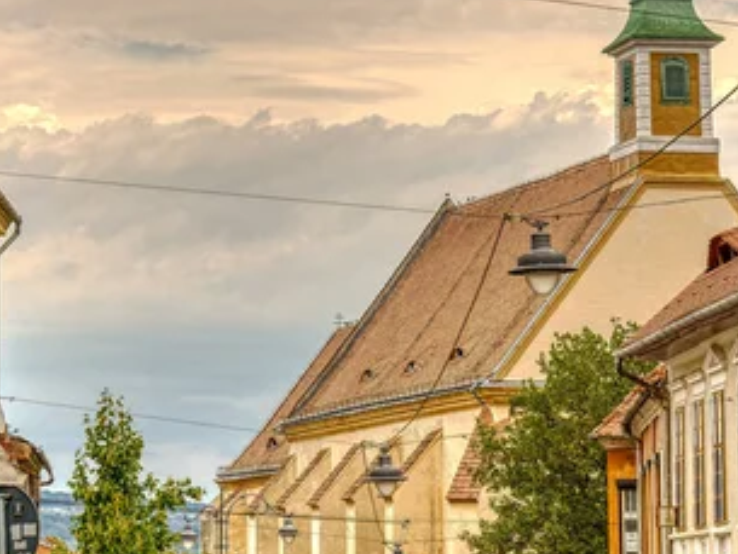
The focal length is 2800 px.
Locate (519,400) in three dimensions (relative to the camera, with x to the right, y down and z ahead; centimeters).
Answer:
(271, 223, 5075)

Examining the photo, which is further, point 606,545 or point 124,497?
point 606,545

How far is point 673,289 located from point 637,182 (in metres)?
3.11

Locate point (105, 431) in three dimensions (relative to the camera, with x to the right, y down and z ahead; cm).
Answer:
(-341, 200, 3630)

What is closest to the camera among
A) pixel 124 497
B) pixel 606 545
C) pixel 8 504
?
pixel 8 504

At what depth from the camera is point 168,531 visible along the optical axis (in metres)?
35.4

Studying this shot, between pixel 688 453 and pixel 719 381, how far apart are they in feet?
9.48

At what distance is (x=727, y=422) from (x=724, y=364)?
0.77 meters

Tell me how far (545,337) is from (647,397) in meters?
34.8

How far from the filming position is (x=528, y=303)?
7894cm

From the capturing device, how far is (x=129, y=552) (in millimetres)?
34592

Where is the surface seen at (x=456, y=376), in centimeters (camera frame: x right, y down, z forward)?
(248, 283, 8009)

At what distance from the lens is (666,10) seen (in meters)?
79.3

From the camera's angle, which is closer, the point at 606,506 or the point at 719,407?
the point at 719,407

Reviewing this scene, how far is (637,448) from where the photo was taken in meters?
46.4

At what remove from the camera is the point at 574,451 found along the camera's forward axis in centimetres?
5022

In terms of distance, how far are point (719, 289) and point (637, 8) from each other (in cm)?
4249

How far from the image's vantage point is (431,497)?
255ft

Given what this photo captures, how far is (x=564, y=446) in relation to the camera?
1975 inches

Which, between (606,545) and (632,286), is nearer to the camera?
(606,545)

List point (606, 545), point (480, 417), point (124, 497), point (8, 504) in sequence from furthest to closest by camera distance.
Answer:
1. point (480, 417)
2. point (606, 545)
3. point (124, 497)
4. point (8, 504)

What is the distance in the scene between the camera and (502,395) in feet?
252

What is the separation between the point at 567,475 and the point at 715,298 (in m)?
14.1
